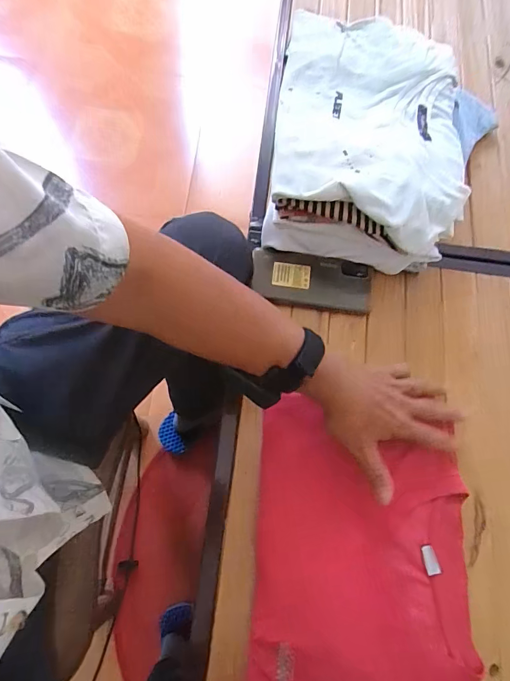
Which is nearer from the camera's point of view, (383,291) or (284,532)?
(284,532)

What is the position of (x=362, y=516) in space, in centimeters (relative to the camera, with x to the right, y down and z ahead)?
(11.8, 19.5, 41.4)

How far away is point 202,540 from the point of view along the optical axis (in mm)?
726

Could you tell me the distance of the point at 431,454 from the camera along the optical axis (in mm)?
423

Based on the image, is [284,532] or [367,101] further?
[367,101]

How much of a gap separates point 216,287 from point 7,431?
20.8 cm

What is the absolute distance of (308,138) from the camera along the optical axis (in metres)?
0.479

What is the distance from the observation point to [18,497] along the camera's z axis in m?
0.252

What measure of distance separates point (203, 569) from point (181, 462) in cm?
20.4

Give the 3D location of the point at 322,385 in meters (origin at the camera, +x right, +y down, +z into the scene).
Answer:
(0.064, 0.044, 0.366)

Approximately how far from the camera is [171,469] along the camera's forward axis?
781 mm

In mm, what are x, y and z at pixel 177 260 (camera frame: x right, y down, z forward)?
(-59, -59, 295)

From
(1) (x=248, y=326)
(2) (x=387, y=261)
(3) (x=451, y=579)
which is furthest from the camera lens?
(2) (x=387, y=261)

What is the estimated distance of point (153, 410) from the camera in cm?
82.6

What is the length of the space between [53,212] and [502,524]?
1.791 feet

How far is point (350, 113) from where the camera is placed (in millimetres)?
520

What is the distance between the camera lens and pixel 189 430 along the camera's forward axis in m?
0.744

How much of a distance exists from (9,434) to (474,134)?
735 mm

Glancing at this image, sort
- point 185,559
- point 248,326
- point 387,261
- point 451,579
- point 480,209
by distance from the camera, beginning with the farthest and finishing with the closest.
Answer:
point 185,559 → point 480,209 → point 387,261 → point 451,579 → point 248,326

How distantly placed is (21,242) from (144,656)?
72.5 centimetres

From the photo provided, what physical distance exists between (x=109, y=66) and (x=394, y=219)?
134.0cm

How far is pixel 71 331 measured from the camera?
0.404 meters

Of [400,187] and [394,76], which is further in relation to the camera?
[394,76]
